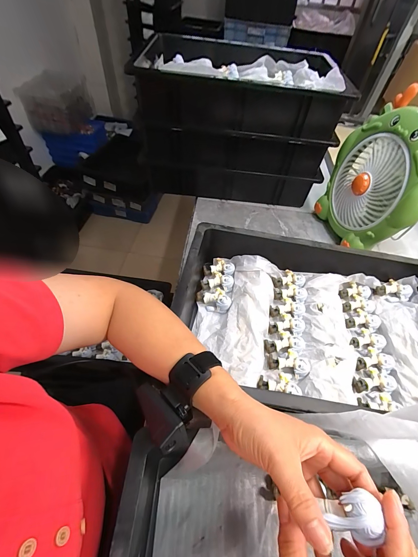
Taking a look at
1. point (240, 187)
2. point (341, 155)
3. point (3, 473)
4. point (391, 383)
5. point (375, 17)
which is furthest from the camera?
point (375, 17)

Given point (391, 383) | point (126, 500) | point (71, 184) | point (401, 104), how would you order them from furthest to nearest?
point (71, 184), point (401, 104), point (391, 383), point (126, 500)

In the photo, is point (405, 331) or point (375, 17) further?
point (375, 17)

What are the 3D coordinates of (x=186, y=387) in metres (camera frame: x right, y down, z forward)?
(-0.021, 0.105, 0.236)

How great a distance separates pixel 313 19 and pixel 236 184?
6.808ft

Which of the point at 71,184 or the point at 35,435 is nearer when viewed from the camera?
the point at 35,435

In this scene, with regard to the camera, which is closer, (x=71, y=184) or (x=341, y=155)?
(x=341, y=155)

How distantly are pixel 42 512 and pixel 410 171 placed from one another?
637 millimetres

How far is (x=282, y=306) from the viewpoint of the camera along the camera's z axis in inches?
17.49

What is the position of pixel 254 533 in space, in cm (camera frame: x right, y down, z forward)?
(5.1, 28.9, 26.4)

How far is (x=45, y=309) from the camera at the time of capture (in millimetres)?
237

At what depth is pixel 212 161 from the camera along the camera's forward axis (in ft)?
2.146

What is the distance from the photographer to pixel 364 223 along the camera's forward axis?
0.529 meters

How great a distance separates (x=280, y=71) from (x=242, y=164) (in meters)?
0.288

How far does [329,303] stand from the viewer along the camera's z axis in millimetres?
443

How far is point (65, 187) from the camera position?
7.987ft

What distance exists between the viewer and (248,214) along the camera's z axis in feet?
2.241

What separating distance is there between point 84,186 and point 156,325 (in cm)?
245.0

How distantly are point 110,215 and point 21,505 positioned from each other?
2.529 m

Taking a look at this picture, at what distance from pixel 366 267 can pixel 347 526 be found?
43.9 centimetres

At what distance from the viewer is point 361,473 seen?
0.188m

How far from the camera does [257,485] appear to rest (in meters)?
0.297

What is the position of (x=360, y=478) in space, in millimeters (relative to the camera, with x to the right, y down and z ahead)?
(120, 159, 187)
